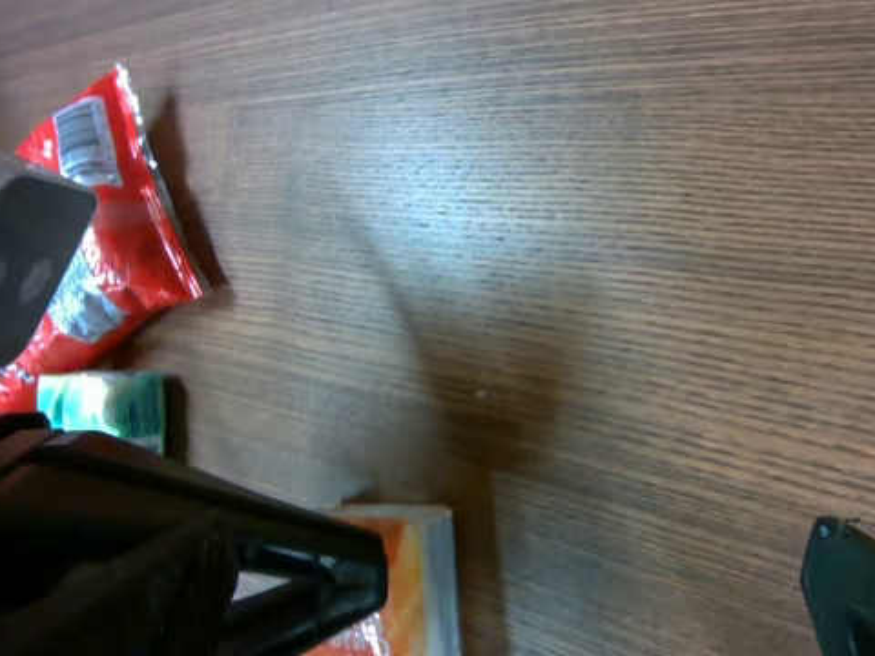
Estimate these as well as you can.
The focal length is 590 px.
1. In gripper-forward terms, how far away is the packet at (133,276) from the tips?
around 5.6 inches
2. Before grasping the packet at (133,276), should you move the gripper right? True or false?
false
